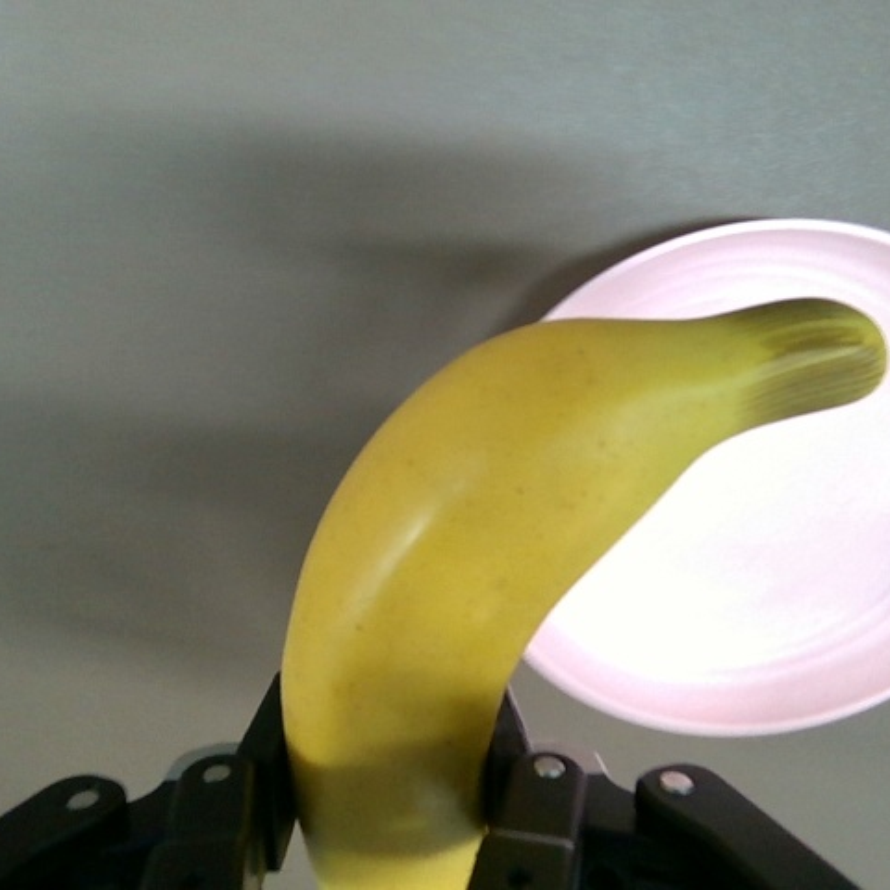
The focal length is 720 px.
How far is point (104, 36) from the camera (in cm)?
23.9
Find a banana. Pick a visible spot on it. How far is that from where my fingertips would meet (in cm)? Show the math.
Where the fingertips would meet: pixel (392, 709), depth ~ 16.4 cm
Banana: pixel (520, 462), depth ~ 10.1 cm
Forward = object depth - fingertip depth = 10.1 - 16.4 = -6.3 cm
Right of the fingertips ~ 2.2 cm
Down from the fingertips ~ -5.8 cm
Straight-line distance = sqrt(forward**2 + right**2 + down**2) = sqrt((-6.3)**2 + 2.2**2 + (-5.8)**2) = 8.8 cm
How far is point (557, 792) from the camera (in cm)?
11.0
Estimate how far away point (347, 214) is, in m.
0.25
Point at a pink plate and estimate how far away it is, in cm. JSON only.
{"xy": [833, 551], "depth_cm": 26.9}
